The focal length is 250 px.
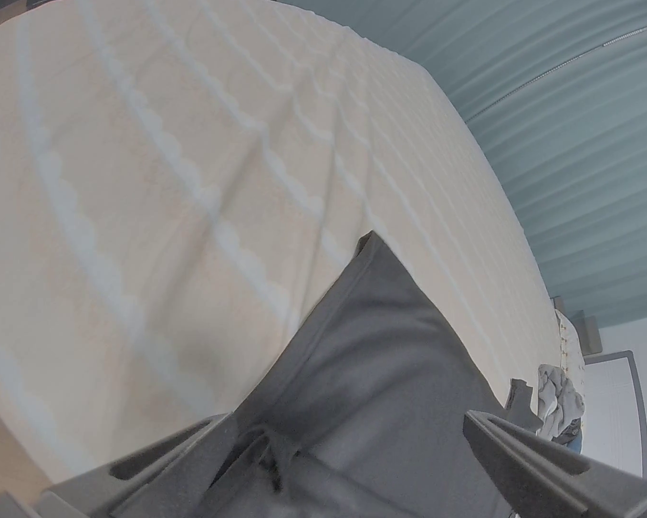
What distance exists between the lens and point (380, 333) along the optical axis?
20.0 centimetres

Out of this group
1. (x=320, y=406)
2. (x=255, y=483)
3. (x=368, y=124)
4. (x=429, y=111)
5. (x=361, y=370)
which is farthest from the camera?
(x=429, y=111)

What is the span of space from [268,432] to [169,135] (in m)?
0.21

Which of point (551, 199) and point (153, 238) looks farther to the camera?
point (551, 199)

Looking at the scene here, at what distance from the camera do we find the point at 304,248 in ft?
0.64

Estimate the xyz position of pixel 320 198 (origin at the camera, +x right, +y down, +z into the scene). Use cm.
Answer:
(-0.3, -5.4, 22.4)

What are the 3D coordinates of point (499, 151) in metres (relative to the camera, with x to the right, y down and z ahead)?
(0.962, -0.642, 1.151)

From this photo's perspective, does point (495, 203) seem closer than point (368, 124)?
No

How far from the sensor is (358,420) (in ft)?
0.51

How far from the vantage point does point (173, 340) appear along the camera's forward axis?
12.1cm

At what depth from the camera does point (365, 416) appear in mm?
162

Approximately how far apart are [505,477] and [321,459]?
12.4 cm

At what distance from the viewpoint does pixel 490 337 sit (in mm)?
357

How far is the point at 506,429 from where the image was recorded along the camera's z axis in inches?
2.22

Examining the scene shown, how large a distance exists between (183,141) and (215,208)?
2.48 inches

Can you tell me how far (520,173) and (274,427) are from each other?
1626mm

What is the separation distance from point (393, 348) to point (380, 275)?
6.9cm

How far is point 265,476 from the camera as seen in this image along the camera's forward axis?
0.359 ft

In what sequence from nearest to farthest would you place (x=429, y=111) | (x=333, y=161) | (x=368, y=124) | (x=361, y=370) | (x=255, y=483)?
(x=255, y=483), (x=361, y=370), (x=333, y=161), (x=368, y=124), (x=429, y=111)

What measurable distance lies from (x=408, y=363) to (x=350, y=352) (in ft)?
0.23

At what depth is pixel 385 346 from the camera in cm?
19.9

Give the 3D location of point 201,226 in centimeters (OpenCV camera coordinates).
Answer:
(-7.9, -2.2, 15.3)

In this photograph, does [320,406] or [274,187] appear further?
[274,187]
